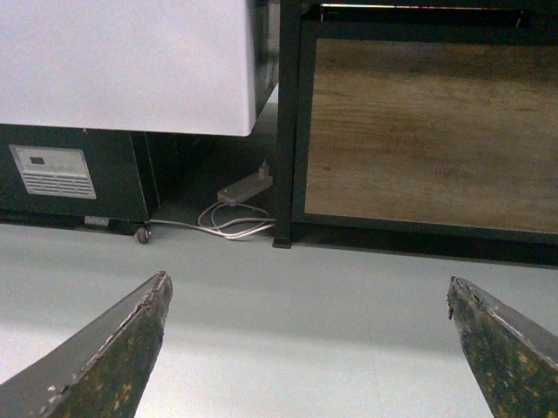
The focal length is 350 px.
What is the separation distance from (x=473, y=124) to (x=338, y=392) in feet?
2.08

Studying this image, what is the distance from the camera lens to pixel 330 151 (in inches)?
32.97

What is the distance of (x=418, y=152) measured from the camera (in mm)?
811

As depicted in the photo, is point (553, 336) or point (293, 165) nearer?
point (553, 336)

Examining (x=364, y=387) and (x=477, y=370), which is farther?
(x=364, y=387)

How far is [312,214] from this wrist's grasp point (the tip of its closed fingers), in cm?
83.5

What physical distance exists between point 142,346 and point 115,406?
13 millimetres

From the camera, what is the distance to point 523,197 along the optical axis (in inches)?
32.83

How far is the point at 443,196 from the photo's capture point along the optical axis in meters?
0.86

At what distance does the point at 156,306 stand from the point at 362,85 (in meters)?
0.76

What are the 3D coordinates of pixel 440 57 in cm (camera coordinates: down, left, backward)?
(-31.0, -32.5, -68.9)

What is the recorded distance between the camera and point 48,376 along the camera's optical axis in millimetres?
61

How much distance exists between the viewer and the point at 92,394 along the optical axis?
6.5 centimetres

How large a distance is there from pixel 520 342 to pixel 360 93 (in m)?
0.76

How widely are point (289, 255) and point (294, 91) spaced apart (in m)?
0.42

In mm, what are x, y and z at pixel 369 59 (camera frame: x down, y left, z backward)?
(-320, -190, -721)

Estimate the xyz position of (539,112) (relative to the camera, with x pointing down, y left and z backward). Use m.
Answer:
(-0.215, -0.559, -0.737)

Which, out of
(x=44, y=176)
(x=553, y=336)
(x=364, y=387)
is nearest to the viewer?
(x=553, y=336)

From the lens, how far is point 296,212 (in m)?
0.93

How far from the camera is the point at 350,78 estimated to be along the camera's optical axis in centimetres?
74.6

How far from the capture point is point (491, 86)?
2.322ft

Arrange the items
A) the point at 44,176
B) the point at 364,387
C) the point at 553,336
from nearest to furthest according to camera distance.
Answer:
the point at 553,336 → the point at 364,387 → the point at 44,176

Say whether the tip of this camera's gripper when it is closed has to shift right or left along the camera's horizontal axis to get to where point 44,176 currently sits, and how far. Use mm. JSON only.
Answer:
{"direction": "left", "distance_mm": 659}

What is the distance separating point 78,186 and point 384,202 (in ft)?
2.72

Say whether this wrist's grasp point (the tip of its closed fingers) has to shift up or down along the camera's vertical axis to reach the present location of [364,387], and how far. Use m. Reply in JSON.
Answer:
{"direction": "down", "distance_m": 0.317}

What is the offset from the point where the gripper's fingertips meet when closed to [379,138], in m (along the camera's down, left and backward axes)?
(-0.195, -0.226, -0.704)

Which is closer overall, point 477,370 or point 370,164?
point 477,370
